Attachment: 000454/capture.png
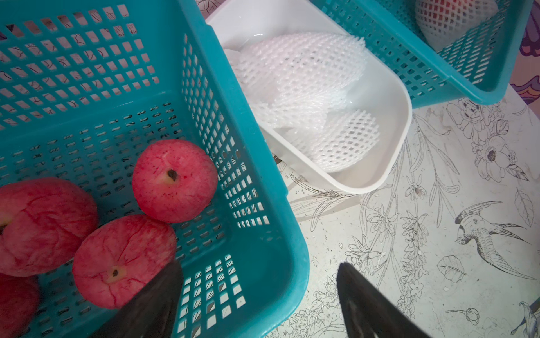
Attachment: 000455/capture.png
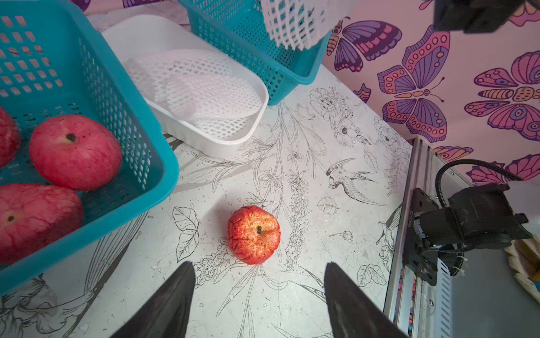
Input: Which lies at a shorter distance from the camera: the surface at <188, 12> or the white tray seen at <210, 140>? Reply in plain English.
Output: I'd say the white tray seen at <210, 140>.
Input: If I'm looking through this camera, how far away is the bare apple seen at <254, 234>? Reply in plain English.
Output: 22.3 centimeters, roughly.
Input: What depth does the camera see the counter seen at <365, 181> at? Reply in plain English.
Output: It's about 42.2 centimeters away.
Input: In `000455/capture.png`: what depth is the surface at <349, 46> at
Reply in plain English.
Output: I'd estimate 56.0 centimeters.
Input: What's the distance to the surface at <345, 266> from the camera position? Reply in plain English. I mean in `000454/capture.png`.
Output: Its depth is about 8.8 centimeters.
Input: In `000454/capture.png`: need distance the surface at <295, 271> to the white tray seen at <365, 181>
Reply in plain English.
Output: That's roughly 12.8 centimeters.
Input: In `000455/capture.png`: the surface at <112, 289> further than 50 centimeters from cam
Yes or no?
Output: no
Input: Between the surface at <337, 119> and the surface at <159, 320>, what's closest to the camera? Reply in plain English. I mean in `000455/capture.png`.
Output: The surface at <159, 320> is nearer the lens.
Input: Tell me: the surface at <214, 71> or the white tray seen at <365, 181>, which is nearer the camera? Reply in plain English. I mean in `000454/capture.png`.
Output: Looks like the surface at <214, 71>.
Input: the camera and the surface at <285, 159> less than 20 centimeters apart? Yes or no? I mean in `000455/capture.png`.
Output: no
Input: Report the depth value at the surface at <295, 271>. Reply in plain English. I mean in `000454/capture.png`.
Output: It's 12.2 centimeters away.
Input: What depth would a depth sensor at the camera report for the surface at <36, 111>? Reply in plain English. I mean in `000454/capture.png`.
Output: The surface at <36, 111> sits about 18.6 centimeters away.
